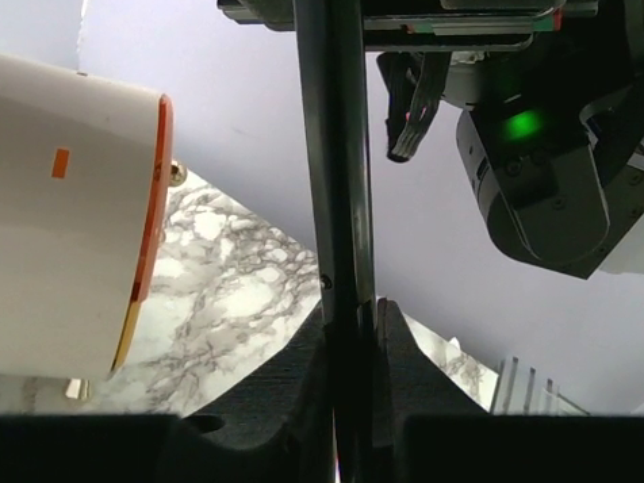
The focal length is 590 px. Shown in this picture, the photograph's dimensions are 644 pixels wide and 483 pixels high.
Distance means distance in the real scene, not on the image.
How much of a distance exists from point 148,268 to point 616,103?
1.039 ft

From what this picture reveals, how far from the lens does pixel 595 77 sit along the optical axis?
0.676 feet

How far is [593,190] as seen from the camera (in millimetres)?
205

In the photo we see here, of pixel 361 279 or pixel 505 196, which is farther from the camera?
pixel 505 196

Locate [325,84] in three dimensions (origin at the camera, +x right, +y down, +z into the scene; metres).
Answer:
(0.001, -0.025, 0.093)

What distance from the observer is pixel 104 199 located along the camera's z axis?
40.0cm

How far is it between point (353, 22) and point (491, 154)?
0.443 ft

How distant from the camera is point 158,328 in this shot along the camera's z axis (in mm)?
633

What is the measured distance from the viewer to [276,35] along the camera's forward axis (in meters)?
0.729

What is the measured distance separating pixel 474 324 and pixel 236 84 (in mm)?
460

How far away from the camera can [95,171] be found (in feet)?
1.319

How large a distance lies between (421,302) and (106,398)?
17.27 inches

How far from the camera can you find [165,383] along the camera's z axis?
1.932 feet

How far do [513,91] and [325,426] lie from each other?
0.516 ft

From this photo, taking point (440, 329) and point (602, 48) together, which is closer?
point (602, 48)

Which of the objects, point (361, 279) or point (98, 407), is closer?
point (361, 279)

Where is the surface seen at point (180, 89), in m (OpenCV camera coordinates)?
(-0.190, -0.207, 0.823)

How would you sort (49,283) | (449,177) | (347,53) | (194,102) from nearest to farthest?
(347,53) < (49,283) < (449,177) < (194,102)

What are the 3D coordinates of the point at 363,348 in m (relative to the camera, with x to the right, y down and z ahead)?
(0.008, 0.021, 0.113)

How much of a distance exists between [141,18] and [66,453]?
0.850 m

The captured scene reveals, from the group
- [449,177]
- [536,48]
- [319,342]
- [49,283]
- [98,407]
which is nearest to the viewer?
[319,342]

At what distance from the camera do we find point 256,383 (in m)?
0.093

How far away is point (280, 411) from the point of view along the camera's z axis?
8.1cm
